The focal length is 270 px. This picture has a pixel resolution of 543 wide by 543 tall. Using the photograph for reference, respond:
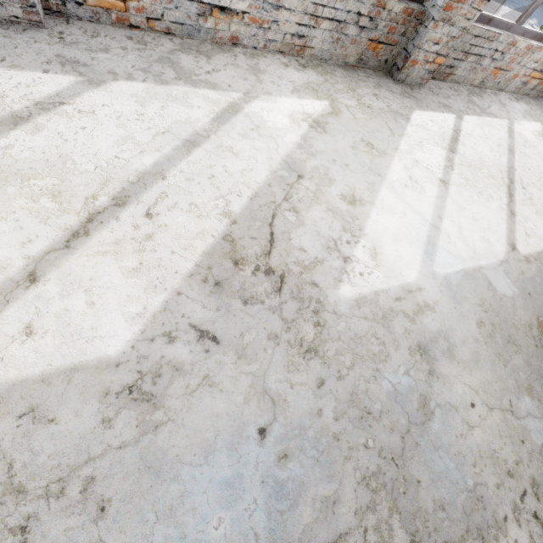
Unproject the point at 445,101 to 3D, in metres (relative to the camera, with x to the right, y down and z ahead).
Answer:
(2.53, -2.48, 3.96)

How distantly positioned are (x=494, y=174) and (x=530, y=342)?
7.33 ft

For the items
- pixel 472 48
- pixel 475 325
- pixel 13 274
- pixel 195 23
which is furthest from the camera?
pixel 472 48

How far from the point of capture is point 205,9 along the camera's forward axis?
2.58 meters

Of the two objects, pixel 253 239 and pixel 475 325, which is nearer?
pixel 253 239

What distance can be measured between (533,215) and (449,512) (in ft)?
11.3

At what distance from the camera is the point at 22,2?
206 centimetres

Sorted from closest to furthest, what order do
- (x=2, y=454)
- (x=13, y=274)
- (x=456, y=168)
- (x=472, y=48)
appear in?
(x=2, y=454), (x=13, y=274), (x=456, y=168), (x=472, y=48)

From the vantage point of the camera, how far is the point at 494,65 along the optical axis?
427cm

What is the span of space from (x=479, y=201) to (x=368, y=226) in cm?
172

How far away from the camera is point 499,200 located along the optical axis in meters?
3.21

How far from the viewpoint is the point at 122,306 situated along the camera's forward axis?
1.51 metres

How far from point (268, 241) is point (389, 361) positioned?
1.18 metres

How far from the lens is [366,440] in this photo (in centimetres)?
159

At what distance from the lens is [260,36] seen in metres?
2.93

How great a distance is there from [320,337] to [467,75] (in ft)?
16.9

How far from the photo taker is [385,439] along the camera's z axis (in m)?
1.63

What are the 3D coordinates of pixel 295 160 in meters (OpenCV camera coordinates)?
(0.22, -1.00, 2.45)

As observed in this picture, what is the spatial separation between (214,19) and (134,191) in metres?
2.14

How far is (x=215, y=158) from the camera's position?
85.7 inches

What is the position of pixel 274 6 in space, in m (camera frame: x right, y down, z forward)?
(0.03, -2.66, 2.72)

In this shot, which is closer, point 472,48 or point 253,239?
point 253,239

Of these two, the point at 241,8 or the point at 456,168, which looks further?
the point at 456,168
